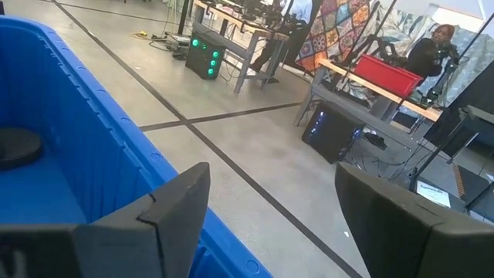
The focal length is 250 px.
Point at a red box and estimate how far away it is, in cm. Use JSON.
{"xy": [395, 79], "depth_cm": 228.4}
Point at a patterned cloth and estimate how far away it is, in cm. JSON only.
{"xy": [342, 16], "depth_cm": 458.0}
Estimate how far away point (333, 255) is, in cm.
157.0
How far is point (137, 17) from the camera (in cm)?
467.6
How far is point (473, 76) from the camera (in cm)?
371.4
